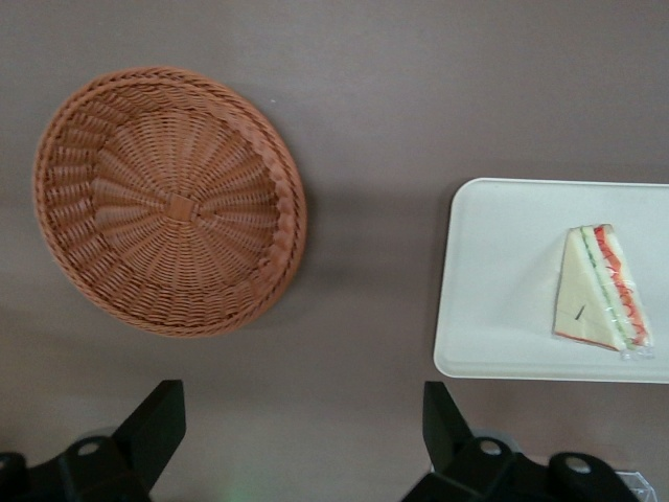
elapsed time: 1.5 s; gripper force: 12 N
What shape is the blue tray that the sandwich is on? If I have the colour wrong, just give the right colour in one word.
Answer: White
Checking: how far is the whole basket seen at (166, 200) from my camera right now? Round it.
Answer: roughly 47 cm
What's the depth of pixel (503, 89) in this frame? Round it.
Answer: roughly 44 cm
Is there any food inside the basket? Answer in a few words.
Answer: No, it's empty.
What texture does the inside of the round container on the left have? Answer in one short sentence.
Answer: It has a woven wicker texture.
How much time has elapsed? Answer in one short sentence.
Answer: The elapsed time is 1.5 s.
